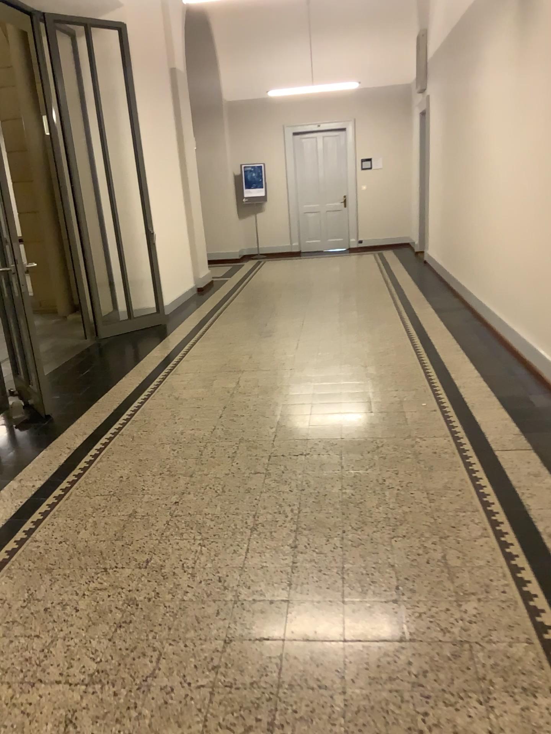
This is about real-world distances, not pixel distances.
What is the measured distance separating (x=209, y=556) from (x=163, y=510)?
1.57 ft

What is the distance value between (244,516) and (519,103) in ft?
11.9

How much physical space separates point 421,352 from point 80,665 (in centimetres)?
366

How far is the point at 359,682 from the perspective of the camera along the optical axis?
1.84 metres

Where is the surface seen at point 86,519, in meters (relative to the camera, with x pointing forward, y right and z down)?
(2.88, -0.89, 0.76)

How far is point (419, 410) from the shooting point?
3.89 metres

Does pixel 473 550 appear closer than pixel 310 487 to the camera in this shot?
Yes

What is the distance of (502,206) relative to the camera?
4953 mm

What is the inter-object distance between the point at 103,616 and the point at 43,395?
109 inches

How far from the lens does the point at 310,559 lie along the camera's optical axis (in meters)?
2.46

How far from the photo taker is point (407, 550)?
2461 millimetres

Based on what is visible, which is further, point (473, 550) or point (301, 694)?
point (473, 550)

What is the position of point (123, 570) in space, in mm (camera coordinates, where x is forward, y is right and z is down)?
(2475, -612, 860)

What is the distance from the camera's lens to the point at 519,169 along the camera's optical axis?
14.9ft

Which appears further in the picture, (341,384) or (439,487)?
(341,384)

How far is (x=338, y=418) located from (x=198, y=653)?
2.04 meters

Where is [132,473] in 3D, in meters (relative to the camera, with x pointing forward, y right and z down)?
(3.34, -0.78, 0.63)

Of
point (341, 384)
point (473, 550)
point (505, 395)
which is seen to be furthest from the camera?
point (341, 384)

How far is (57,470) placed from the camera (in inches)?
134

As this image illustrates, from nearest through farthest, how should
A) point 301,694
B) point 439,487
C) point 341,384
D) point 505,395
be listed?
point 301,694 < point 439,487 < point 505,395 < point 341,384

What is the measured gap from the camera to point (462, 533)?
8.32 feet

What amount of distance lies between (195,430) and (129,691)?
6.70 feet

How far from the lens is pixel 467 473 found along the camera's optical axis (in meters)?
3.04
